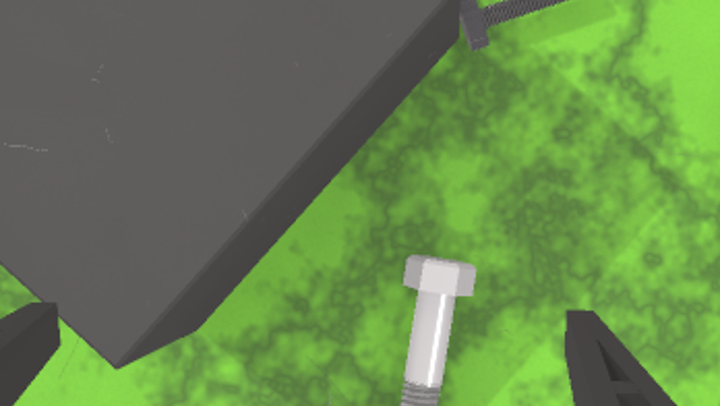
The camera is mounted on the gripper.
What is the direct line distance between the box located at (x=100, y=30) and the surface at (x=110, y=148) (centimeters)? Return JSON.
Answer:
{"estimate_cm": 2.4}
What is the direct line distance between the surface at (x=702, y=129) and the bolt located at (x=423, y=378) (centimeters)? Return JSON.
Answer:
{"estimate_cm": 9.8}
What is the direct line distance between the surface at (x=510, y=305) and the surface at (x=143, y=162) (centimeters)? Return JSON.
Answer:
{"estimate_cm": 10.6}
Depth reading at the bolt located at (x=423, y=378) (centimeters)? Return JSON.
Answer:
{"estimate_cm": 24.8}
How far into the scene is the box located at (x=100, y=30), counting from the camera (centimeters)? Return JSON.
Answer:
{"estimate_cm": 20.3}
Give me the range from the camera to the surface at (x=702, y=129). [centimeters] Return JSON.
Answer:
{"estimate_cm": 25.3}
